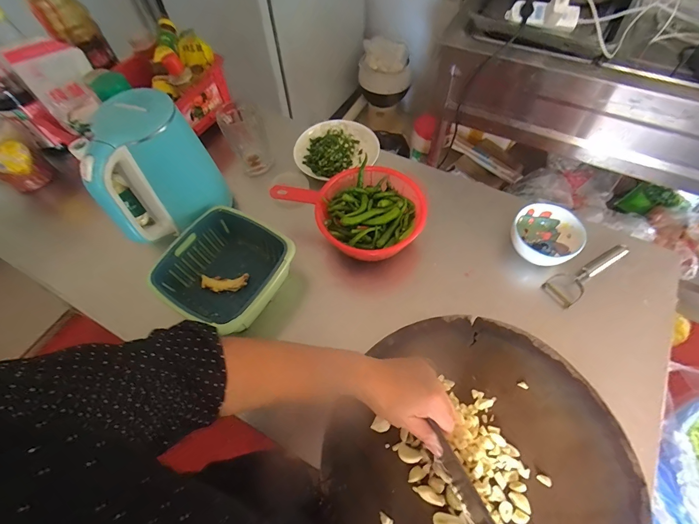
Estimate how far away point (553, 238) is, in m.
0.577
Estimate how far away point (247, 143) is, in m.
0.695
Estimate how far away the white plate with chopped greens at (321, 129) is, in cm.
75.9
